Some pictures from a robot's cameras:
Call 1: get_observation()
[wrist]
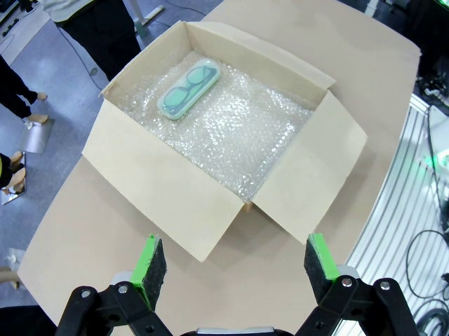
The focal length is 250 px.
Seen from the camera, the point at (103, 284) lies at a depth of 45.0 centimetres.
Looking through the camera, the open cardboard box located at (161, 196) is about 41.9 centimetres away.
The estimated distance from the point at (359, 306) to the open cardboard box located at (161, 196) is 37.2 centimetres.
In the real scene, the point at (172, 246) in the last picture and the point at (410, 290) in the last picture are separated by 64.4 centimetres, point to point.
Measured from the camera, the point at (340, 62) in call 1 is 55.3 centimetres away.
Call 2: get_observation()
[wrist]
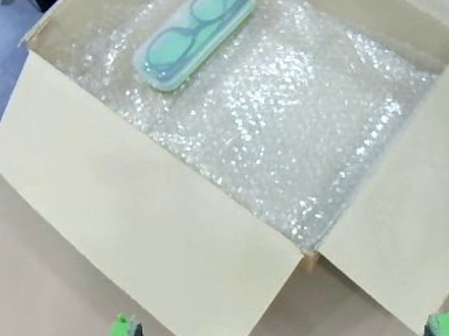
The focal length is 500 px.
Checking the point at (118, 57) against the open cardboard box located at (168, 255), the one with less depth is the open cardboard box located at (168, 255).
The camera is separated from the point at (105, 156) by 43.8 centimetres.
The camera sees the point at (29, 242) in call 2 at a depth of 51.8 centimetres.
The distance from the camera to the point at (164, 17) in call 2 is 57.2 centimetres.
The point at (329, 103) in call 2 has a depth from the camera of 50.2 centimetres.
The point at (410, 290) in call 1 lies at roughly 51.2 centimetres from the camera.
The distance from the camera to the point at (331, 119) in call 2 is 49.6 centimetres.
